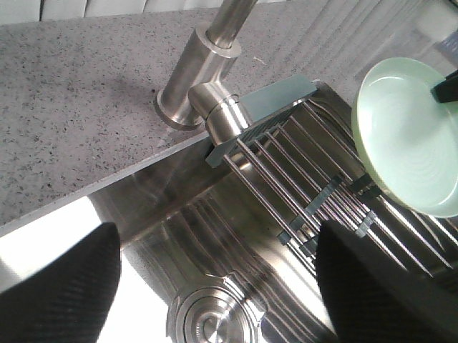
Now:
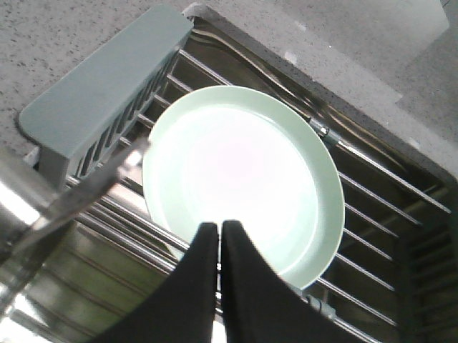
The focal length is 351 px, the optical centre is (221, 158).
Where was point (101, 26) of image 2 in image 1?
[265, 78]
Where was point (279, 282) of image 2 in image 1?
on the gripper
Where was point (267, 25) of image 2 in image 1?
hidden
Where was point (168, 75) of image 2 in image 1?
[290, 116]
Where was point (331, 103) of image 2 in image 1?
hidden
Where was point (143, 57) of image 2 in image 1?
[284, 98]
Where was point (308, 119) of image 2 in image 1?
hidden
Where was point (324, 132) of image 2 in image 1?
hidden
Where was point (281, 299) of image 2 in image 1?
on the gripper
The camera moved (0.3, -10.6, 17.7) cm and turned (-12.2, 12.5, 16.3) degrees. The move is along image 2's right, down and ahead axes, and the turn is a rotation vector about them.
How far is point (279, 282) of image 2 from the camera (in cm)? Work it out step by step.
Same point in image 1: it moves with the camera, so can't triangulate
Depth: about 7.9 cm
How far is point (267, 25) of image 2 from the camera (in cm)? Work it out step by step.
Same point in image 1: hidden, so can't triangulate
Depth: about 39.9 cm
